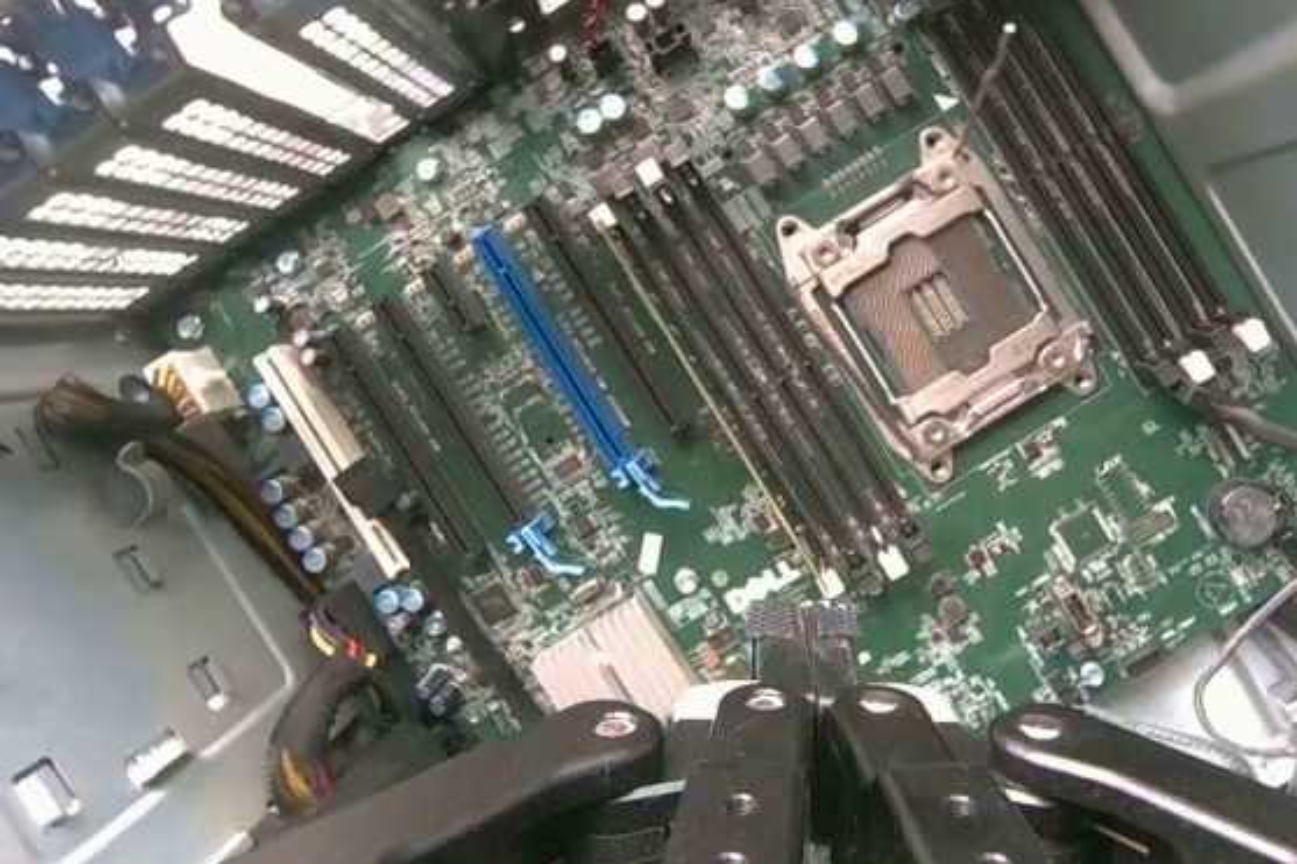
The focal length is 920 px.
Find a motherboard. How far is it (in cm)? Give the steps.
Location: (816, 282)
Edge pixels: (366, 593), (1149, 128)
Apparent size = √((1149 − 366)² + (593 − 128)²) = 911 px
Real size ≈ 31.2 cm
Distance = focal length × real size ÷ apparent size = 920 × 31.2 ÷ 911 = 31.5 cm
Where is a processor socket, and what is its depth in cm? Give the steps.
Location: (944, 313)
Edge pixels: (871, 196), (1004, 415)
Apparent size = √((1004 − 871)² + (415 − 196)²) = 256 px
Real size ≈ 8.5 cm
Distance = focal length × real size ÷ apparent size = 920 × 8.5 ÷ 256 = 30.5 cm
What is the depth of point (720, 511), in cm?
31.5
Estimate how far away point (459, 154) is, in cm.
31.4
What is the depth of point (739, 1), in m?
0.31
